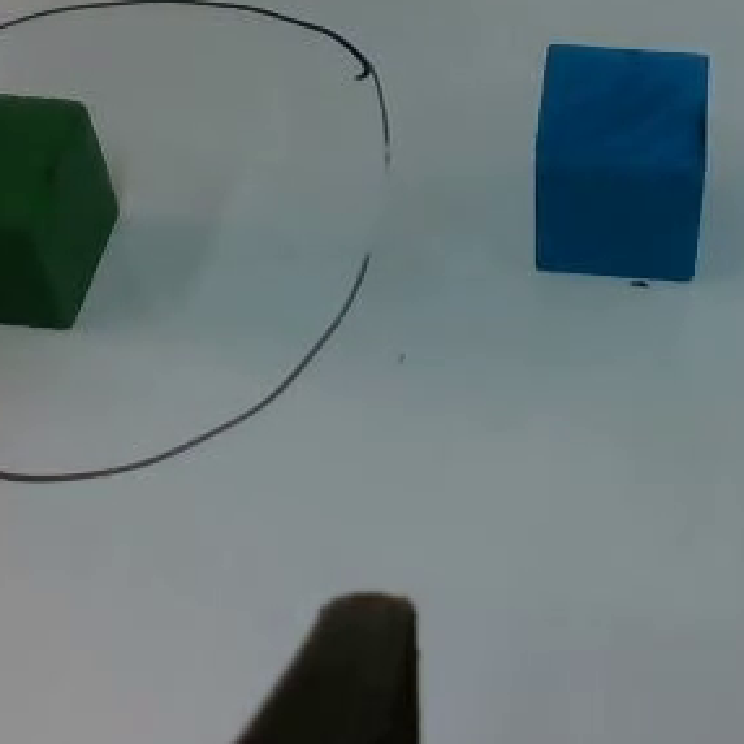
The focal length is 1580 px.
A vertical line starts at the photo's centre and slides sideways. To cross the blue cube located at (620, 159) before reaching a side edge, which way should it slide, right or left?
A) right B) left
Answer: A) right
Which direction, left or right, would you tug the blue cube located at (620, 159) to get it nearer the middle of the image?
A) left B) right
Answer: A) left
